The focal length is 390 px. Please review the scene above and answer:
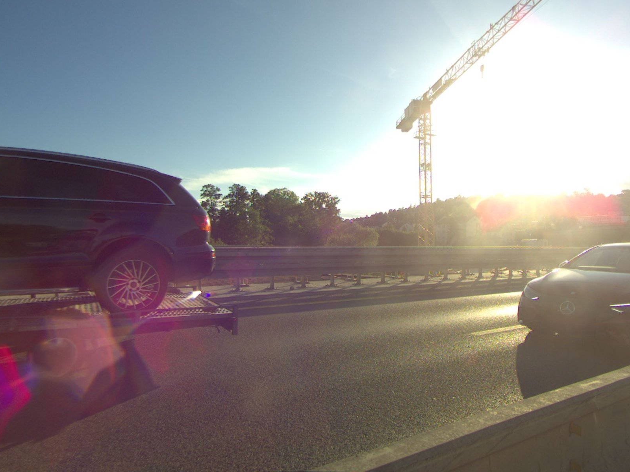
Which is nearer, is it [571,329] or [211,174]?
[211,174]

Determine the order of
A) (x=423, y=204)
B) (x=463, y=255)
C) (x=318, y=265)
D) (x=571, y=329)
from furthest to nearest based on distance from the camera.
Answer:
(x=423, y=204) → (x=463, y=255) → (x=318, y=265) → (x=571, y=329)

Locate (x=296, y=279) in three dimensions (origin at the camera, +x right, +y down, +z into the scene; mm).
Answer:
(-577, 1273, 11933)

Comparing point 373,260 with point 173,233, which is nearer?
point 173,233

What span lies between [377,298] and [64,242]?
6.88m

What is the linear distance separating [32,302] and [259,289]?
3147 mm

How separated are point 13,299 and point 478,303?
8.58m

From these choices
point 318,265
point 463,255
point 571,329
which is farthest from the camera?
point 463,255

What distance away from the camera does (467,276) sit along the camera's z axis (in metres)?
14.2

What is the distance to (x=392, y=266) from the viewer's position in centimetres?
1263

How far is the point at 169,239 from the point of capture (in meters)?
4.49

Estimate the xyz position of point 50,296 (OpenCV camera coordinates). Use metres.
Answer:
(-3.50, 0.77, 5.06)

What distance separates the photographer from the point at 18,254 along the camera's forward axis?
12.4 feet

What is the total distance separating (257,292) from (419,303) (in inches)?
163

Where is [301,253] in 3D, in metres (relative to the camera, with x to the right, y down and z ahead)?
(-0.40, 0.49, 10.89)

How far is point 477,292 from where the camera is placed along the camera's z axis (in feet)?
35.1

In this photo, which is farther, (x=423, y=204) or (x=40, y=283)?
(x=423, y=204)

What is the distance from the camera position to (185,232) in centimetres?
463

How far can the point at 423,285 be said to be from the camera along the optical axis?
11.8 m

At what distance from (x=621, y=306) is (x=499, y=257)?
10.4 meters

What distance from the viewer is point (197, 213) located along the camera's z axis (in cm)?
468

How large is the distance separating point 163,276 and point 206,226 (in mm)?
761

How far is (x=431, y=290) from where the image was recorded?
11042 millimetres
